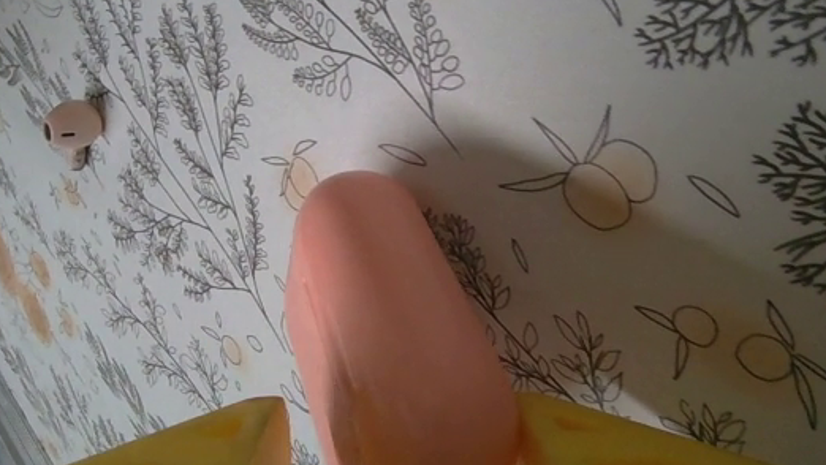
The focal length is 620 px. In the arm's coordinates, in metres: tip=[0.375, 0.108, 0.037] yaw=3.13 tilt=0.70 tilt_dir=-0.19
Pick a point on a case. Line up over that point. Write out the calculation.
Case: at (401, 380)
Going straight down, the gripper lands at: (397, 423)
Offset right in the image ≈ 0.005 m
Offset up in the image ≈ 0.012 m
Image right, in the arm's axes = (cos(yaw), sin(yaw)) = (cos(3.13), sin(3.13)) = (-1.000, 0.012)
Image up, in the arm's axes = (-sin(yaw), cos(yaw)) = (-0.012, -1.000)
Move = offset right × image right + offset up × image up = 0.005 × (-1.000, 0.012) + 0.012 × (-0.012, -1.000) = (-0.005, -0.012) m
Target = tip + move = (0.375, 0.108) + (-0.005, -0.012) = (0.370, 0.096) m
Distance to move = √((-0.005)² + (-0.012)²) = 0.013 m
Lined up already (within 0.02 m)? 0.013 < 0.02, so yes
